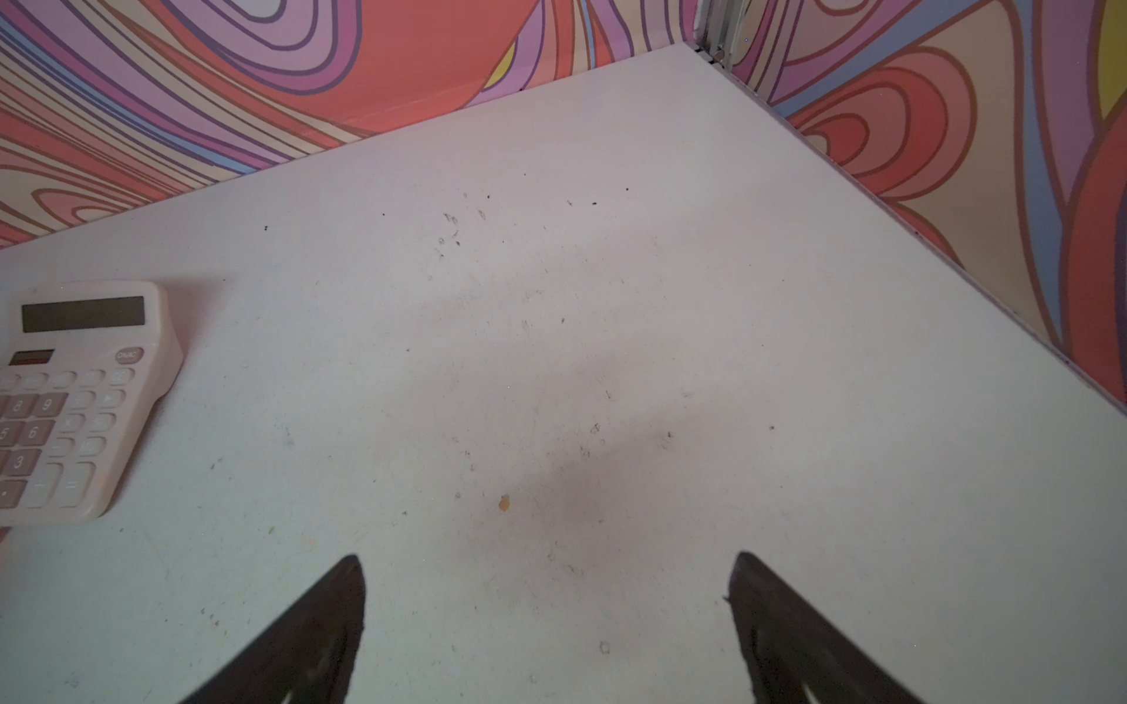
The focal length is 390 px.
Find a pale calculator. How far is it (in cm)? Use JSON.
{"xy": [91, 358], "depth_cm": 26.3}
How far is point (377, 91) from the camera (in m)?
0.417
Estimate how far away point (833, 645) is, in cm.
6.4
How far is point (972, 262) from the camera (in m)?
0.299
